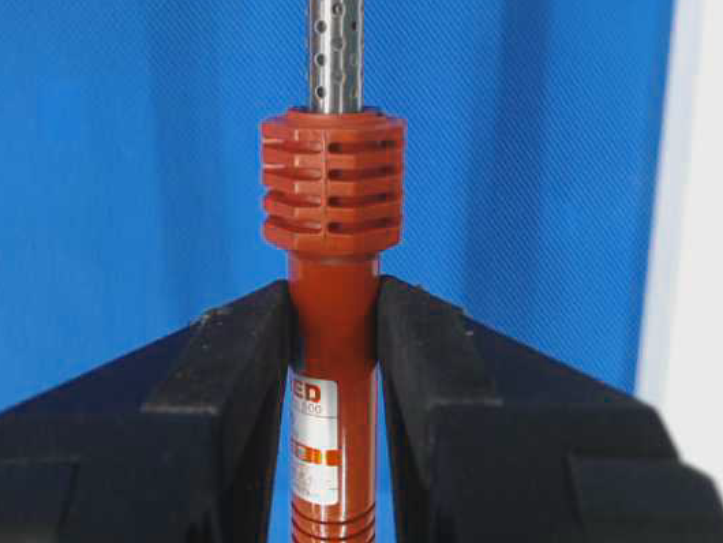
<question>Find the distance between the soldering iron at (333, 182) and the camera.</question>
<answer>approx. 0.146 m</answer>
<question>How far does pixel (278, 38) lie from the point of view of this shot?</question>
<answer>approx. 0.223 m</answer>
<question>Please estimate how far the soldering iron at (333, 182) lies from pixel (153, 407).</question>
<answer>approx. 0.066 m</answer>
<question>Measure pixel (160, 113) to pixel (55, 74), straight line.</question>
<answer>approx. 0.027 m</answer>
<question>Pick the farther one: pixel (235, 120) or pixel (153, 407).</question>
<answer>pixel (235, 120)</answer>
